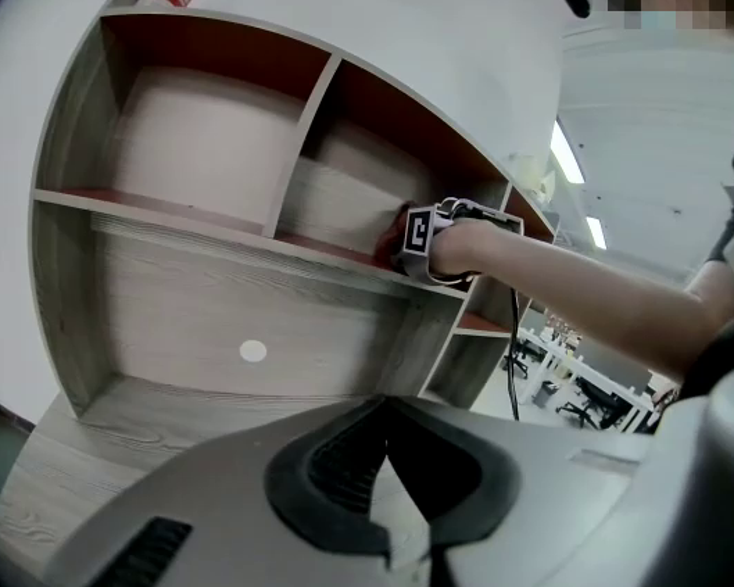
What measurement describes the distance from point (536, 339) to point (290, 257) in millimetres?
2529

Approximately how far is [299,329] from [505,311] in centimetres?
50.6

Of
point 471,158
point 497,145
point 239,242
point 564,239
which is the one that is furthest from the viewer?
point 564,239

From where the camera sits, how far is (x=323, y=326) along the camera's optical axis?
0.401 m

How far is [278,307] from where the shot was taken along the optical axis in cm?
35.4

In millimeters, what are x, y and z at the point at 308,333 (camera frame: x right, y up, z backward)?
(-113, -78, -395)

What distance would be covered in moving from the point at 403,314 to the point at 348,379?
0.657 ft

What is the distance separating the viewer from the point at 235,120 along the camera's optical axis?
22.7cm

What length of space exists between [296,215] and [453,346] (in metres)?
0.533

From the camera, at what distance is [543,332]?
73.13 inches

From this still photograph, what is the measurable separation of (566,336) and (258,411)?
2754mm

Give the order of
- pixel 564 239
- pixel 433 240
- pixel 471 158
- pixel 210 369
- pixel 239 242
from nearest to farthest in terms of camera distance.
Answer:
pixel 239 242 < pixel 433 240 < pixel 471 158 < pixel 210 369 < pixel 564 239

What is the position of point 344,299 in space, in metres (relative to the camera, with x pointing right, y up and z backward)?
(-0.042, -0.011, -0.396)

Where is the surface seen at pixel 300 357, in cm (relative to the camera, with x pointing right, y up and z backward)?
(-13.5, -12.9, -40.6)

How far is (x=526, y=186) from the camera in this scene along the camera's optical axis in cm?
31.8

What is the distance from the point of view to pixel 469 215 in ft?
0.786

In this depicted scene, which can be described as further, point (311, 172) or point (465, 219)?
point (311, 172)

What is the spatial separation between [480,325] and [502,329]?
0.307 ft

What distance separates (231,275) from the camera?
0.999ft

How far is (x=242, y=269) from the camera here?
0.308 m

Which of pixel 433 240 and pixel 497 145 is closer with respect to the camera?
pixel 433 240

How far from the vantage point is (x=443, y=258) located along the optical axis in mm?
210

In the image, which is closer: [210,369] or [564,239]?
[210,369]
